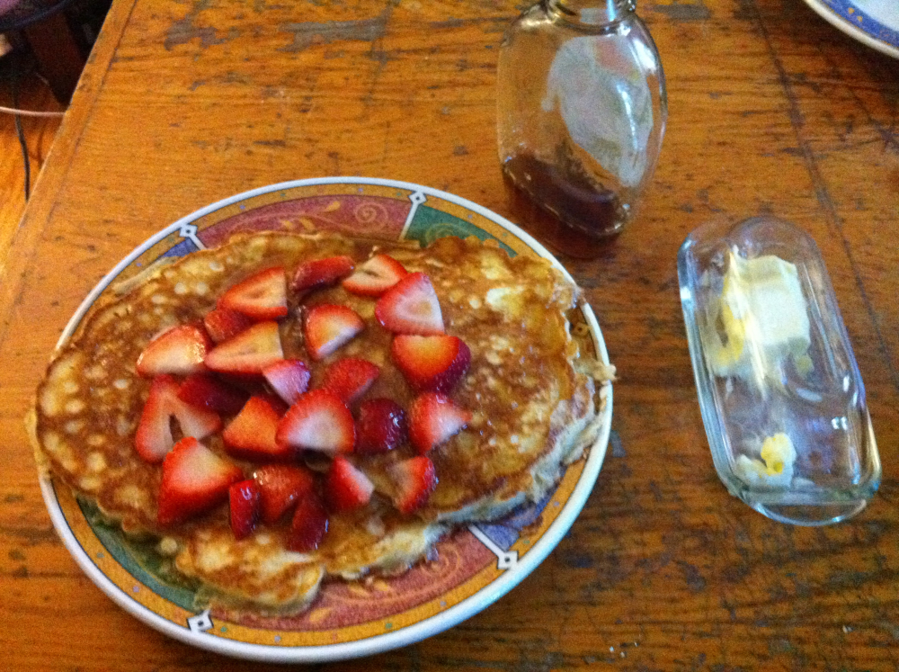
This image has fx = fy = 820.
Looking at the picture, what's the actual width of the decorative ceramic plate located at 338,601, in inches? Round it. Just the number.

9

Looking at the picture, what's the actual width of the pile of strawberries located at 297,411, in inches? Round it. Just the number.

6

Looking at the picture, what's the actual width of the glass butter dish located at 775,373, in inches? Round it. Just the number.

3

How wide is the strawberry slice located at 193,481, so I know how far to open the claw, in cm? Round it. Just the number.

4

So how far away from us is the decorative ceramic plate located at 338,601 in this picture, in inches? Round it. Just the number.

14

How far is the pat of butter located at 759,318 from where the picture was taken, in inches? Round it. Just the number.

17

